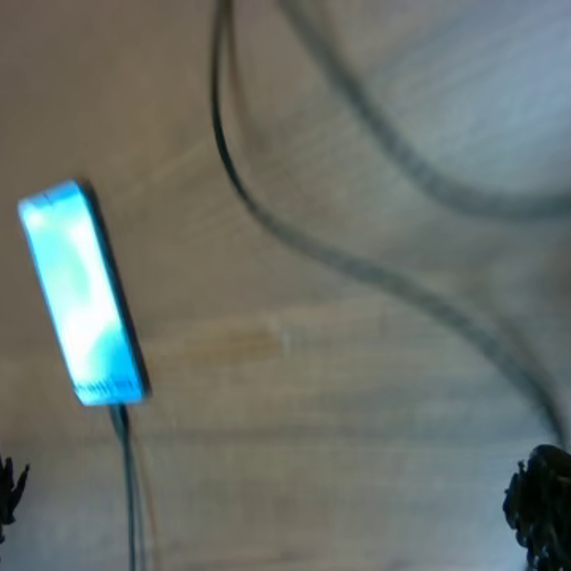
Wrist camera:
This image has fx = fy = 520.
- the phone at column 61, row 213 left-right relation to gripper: Left
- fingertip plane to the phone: 281 mm
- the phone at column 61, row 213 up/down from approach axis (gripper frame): Down by 36 mm
